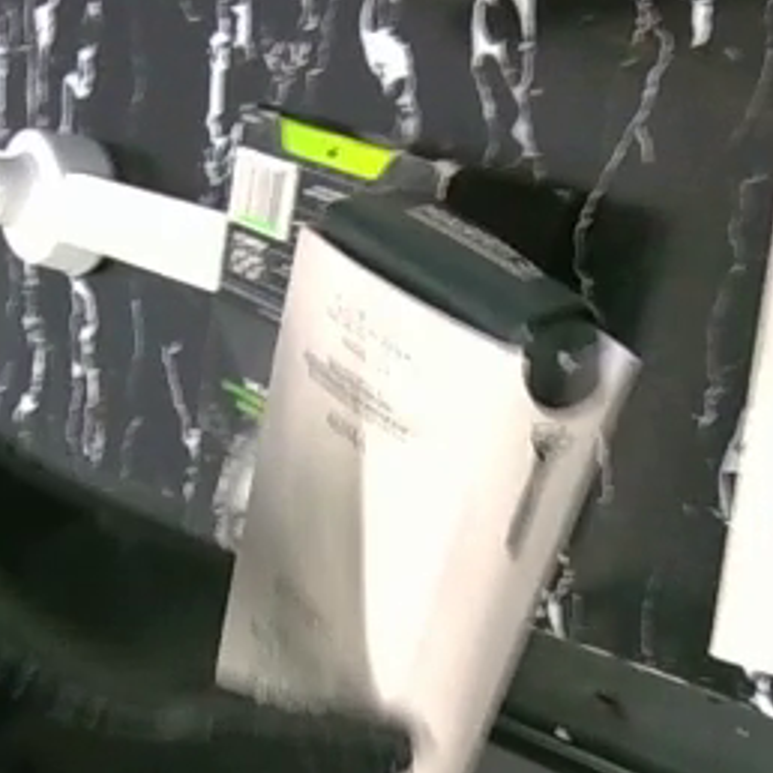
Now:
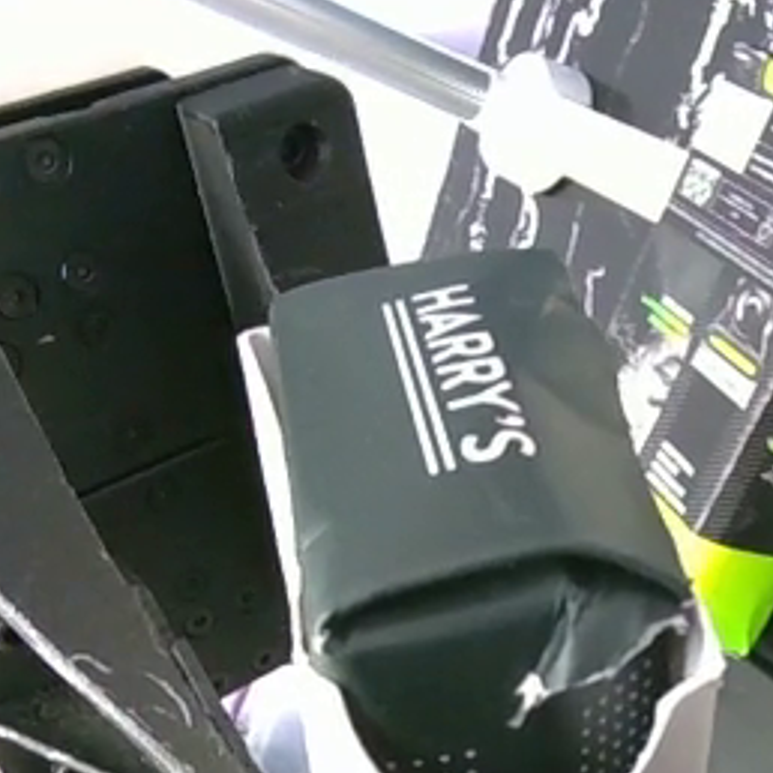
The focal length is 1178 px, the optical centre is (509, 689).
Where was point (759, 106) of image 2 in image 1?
[286, 170]
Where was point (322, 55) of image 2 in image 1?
out of view
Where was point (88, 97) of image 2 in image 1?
moved
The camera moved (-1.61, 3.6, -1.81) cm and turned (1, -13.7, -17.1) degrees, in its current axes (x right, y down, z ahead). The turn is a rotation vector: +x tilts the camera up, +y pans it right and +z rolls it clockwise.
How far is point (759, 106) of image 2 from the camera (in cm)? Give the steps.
Match in image 1: (286, 170)
Lens distortion: small
Corrected for the turn = (286, 170) rotated by (-1, 13.7, 17.1) degrees = (724, 194)
Shift in y = 194 − 106 = 88 px
Pixels from centre = 194 − 689 = -495 px
Depth = (focal length × move down − pixels from centre × move ahead) / shift = (1178 × 3.6 − (-495) × (-1.81)) / 88 = (4240.8 − 895.95) / 88 = 3344.85 / 88 = 38.0 cm
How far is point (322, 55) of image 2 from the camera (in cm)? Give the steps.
Match in image 1: out of view, so can't triangulate
Depth by eye ≈ 51.1 cm
